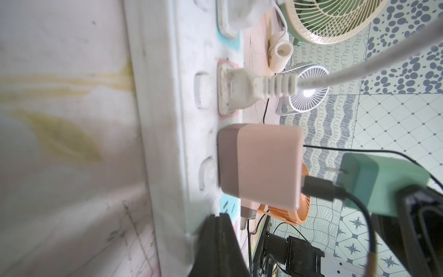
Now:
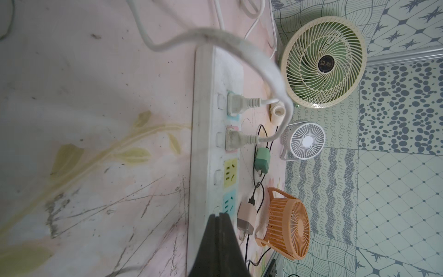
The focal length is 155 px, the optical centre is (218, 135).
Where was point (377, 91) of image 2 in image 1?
[393, 17]
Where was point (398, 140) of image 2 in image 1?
[406, 79]
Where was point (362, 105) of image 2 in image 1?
[371, 39]
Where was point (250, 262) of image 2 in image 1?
[249, 233]
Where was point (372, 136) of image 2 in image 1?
[377, 78]
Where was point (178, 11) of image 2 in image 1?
out of view
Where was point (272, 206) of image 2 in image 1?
hidden
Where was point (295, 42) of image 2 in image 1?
out of view
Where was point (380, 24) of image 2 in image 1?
out of view
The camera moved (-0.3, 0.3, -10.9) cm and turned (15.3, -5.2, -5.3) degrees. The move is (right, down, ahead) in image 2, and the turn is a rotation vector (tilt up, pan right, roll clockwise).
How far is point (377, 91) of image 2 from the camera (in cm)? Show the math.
Same point in image 1: (393, 17)
Lens distortion: small, but non-square pixels can throw off triangulation
Depth by eye ≈ 63.6 cm
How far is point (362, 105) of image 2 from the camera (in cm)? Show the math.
Same point in image 1: (371, 39)
Lens distortion: small, but non-square pixels can throw off triangulation
Depth by eye ≈ 65.8 cm
